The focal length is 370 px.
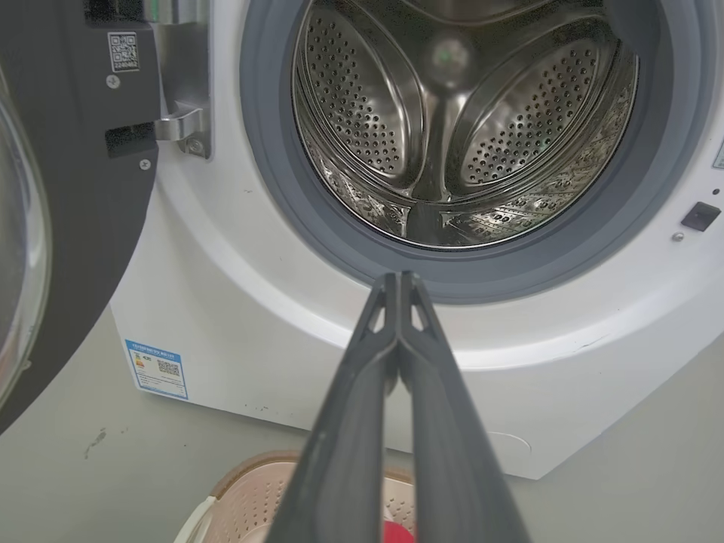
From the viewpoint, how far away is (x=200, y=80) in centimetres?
28.1

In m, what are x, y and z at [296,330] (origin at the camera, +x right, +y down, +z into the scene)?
(-0.068, 0.063, 0.407)

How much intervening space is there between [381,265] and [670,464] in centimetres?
73.0

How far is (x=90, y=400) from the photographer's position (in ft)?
1.845

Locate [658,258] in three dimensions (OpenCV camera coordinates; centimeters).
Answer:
(26.2, -1.1, 29.7)

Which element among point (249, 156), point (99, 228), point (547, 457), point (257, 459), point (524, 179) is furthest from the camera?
point (524, 179)

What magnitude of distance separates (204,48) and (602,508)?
2.601 ft

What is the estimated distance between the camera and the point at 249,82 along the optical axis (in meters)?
0.278

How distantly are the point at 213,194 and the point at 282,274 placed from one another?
0.099 m

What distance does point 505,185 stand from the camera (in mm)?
675

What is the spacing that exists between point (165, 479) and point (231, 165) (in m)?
0.424

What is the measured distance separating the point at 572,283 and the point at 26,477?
2.206 ft

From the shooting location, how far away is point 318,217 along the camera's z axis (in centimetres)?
34.2

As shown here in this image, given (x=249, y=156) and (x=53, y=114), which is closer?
(x=53, y=114)

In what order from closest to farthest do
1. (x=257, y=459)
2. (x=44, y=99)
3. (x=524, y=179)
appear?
(x=44, y=99)
(x=257, y=459)
(x=524, y=179)

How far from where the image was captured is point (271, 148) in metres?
0.306

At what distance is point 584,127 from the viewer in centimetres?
58.4

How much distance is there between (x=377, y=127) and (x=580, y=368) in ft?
1.684

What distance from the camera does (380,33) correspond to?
0.562m

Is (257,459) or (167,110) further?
(257,459)

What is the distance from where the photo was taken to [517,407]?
17.03 inches

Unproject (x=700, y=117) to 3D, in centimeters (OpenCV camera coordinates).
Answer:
(23.6, -10.9, 22.5)
